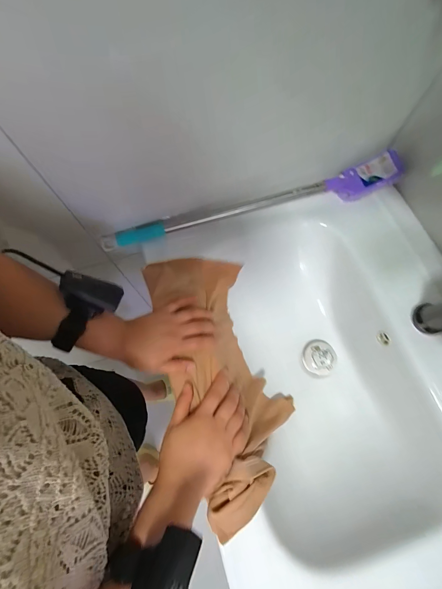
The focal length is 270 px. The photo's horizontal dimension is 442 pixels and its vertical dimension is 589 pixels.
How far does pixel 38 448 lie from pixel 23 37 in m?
0.477

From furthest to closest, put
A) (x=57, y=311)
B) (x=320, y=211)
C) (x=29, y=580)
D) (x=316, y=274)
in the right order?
(x=316, y=274) > (x=320, y=211) > (x=57, y=311) > (x=29, y=580)

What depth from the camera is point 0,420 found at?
15.5cm

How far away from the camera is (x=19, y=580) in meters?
0.143

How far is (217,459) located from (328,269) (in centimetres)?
39.7

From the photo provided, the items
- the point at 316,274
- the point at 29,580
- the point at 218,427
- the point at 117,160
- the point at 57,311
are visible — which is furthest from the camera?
the point at 316,274

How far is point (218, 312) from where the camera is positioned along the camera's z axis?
1.563 ft

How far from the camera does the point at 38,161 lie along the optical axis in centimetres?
41.5

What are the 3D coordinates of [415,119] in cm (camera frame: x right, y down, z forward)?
(31.6, -28.5, 43.3)

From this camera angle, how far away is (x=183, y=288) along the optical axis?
44.0cm

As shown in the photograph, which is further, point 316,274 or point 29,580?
point 316,274

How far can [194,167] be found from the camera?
0.508 metres

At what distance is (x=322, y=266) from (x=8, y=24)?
57.1cm

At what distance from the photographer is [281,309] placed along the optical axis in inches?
23.45

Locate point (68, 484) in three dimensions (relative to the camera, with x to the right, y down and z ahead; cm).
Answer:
(-10.8, 13.4, 18.8)

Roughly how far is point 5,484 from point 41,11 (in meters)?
0.419

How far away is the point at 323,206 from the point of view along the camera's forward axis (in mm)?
498

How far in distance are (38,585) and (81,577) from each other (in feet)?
0.258

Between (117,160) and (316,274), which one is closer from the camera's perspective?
(117,160)

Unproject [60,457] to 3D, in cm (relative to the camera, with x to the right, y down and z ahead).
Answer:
(-11.2, 11.4, 18.5)

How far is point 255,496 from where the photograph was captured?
1.112ft

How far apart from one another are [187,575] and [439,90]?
671mm

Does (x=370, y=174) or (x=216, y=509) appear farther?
(x=370, y=174)
